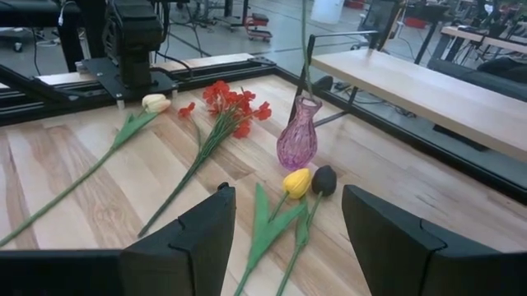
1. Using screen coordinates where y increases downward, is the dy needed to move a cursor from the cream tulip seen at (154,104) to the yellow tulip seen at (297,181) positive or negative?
positive
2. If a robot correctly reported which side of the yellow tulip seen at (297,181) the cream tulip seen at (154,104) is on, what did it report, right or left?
left
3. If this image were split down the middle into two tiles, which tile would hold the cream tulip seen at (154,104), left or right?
left
